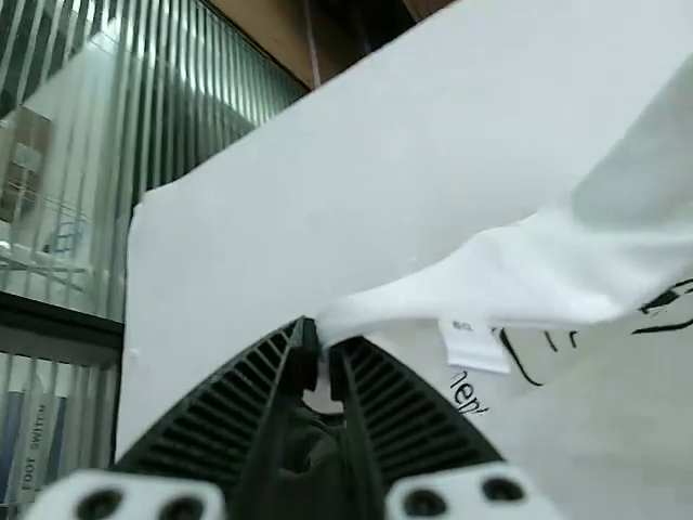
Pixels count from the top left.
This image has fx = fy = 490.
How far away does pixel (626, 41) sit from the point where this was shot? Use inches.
Roughly 14.1 in
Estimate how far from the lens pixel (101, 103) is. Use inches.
Roughly 37.9 in
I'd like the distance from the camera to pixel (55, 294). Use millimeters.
Roughly 738 mm
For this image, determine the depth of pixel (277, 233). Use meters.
Roughly 0.497 m
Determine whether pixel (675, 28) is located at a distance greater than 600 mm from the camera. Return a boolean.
False
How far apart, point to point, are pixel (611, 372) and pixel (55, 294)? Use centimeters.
Roughly 74.2 cm
